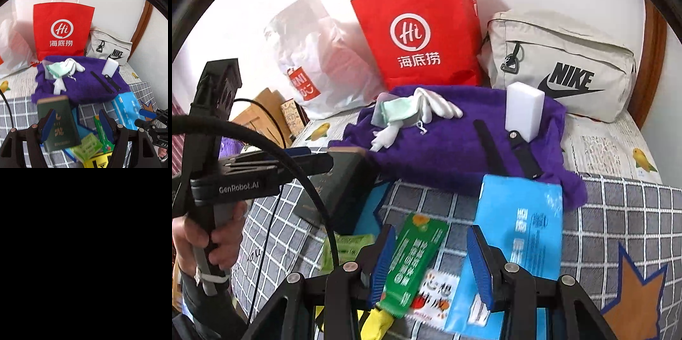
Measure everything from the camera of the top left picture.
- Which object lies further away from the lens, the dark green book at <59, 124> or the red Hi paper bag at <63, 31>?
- the red Hi paper bag
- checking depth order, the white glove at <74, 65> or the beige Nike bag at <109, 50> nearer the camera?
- the white glove
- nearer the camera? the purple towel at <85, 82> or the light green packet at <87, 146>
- the light green packet
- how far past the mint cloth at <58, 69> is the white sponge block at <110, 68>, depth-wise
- 0.061 metres
